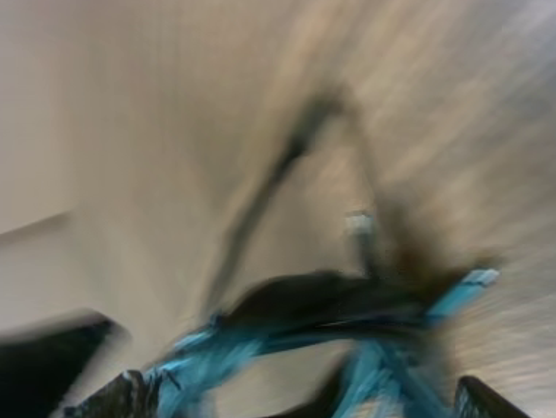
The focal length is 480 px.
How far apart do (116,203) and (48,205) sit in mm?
438

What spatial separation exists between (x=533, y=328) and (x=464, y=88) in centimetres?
7.9

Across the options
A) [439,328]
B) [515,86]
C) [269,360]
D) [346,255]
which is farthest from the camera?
[269,360]

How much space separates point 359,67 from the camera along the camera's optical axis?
16.4 cm

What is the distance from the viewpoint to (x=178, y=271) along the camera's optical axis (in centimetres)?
44.7

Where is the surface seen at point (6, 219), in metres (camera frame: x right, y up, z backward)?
(-0.485, -0.021, -0.880)

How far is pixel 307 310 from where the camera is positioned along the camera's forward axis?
0.15 meters

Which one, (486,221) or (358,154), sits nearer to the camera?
(486,221)

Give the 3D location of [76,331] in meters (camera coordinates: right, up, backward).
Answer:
(-0.082, -0.050, -0.197)

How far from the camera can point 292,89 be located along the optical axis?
20.0 cm

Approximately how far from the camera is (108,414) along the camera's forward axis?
0.244ft

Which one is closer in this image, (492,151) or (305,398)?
(492,151)

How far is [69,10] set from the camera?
40.8 cm

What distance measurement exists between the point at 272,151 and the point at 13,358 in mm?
140

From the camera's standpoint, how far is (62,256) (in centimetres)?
97.2

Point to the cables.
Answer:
(315, 314)

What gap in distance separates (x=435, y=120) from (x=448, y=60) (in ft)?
0.06

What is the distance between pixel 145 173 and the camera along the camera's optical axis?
412mm
